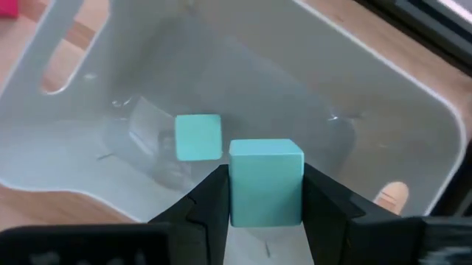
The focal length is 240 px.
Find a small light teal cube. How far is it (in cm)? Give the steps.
Pixel: (199, 143)
Edge pixels: (175, 137), (221, 137)
Apparent size = 221 - 175 = 46 px
Real size: about 3.0 cm
Depth = focal length * real size / apparent size = 240 * 3.0 / 46 = 15.7 cm
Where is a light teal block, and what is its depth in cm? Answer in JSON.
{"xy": [266, 159], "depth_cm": 9.3}
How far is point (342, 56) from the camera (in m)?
0.12
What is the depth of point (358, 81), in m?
0.14
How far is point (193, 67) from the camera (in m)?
0.18
